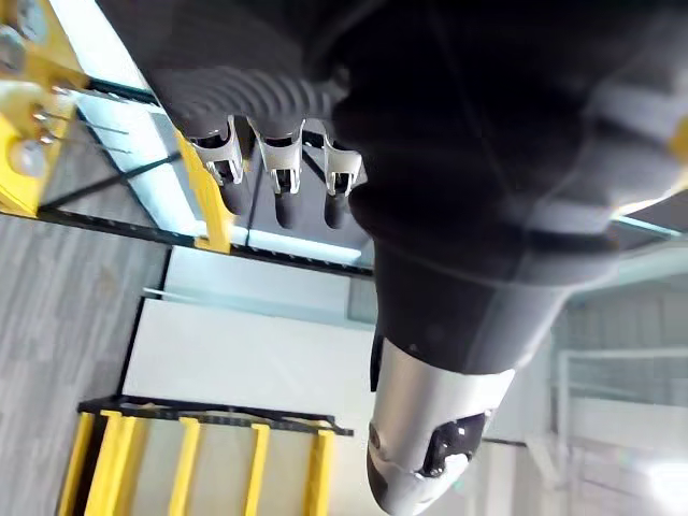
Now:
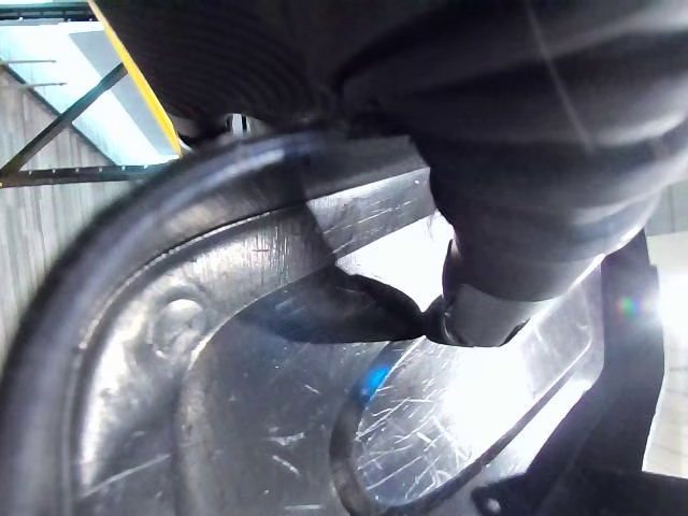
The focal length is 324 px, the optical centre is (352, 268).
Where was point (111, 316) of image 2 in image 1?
out of view
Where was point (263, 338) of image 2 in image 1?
out of view
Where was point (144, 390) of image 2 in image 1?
out of view
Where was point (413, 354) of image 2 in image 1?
out of view
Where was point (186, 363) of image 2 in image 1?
out of view
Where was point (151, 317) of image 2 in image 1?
out of view
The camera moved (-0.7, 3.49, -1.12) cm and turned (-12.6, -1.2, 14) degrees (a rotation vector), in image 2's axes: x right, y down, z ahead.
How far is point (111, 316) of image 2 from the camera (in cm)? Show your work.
Match in image 1: out of view, so can't triangulate
Estimated depth ~ 6.3 cm
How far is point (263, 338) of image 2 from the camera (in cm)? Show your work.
Match in image 1: out of view, so can't triangulate
Estimated depth ~ 8.3 cm
